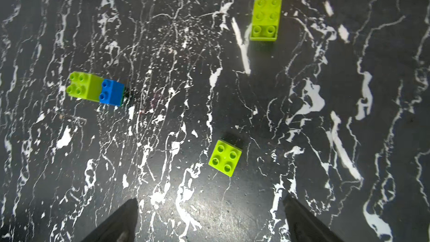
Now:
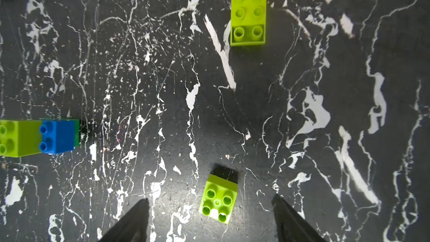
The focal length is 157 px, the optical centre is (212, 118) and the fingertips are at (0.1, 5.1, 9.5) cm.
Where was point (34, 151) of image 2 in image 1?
[95, 98]
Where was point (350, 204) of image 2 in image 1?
[336, 177]
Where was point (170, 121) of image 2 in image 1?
[195, 94]
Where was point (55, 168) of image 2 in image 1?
[99, 122]
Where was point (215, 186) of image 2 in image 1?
[224, 144]
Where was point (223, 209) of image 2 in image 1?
[229, 163]
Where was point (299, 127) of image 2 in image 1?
[298, 108]
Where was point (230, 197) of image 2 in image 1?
[235, 153]
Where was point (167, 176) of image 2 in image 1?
[186, 137]
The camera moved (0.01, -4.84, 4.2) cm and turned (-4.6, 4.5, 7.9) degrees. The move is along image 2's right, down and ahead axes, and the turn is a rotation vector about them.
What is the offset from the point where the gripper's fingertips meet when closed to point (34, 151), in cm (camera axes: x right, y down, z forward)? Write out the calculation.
Same point in image 1: (95, 98)
Lens distortion: small, but non-square pixels can throw off triangulation
Depth by eye ≈ 15.5 cm
Right of the camera ≈ -17.7 cm
Down from the camera ≈ 3.1 cm
From the fingertips = (right, down, depth) − fingertips = (-17.7, 3.1, 15.5) − (0.1, 5.1, 9.5) = (-17.8, -2.0, 6.0) cm
Would the fingertips close on that exact spot? no
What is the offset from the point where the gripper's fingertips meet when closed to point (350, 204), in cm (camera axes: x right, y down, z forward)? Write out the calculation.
Same point in image 1: (336, 177)
Lens distortion: small
Corrected for the turn = (336, 177) rotated by (4.6, -4.5, -7.9) degrees = (320, 145)
Shift in y = 145 − 204 = -59 px
Pixels from centre = 145 − 118 = 27 px
Depth = (focal length × move down − pixels from centre × move ahead) ÷ shift = (157 × (-4.84) − 27 × 4.2) ÷ (-59) = (-759.88 − 113.4) ÷ (-59) = -873.28 ÷ (-59) = 14.8 cm
Right of the camera ≈ 13.1 cm
Down from the camera ≈ 7.7 cm
From the fingertips = (right, down, depth) − fingertips = (13.1, 7.7, 14.8) − (0.1, 5.1, 9.5) = (13.0, 2.6, 5.3) cm
Would the fingertips close on that exact spot? no
